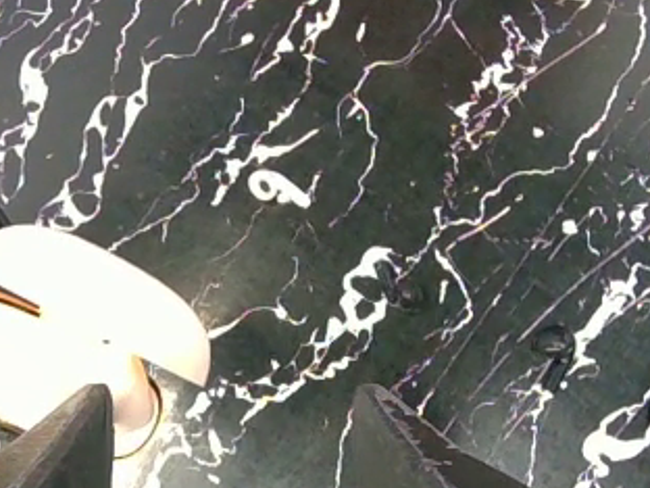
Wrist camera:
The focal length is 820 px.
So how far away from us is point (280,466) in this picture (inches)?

around 15 in

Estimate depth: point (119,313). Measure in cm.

around 15 cm

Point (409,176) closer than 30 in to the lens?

yes

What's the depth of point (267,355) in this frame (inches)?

around 16 in

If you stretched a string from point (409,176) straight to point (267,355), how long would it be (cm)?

around 11 cm

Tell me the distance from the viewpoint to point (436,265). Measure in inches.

around 16 in

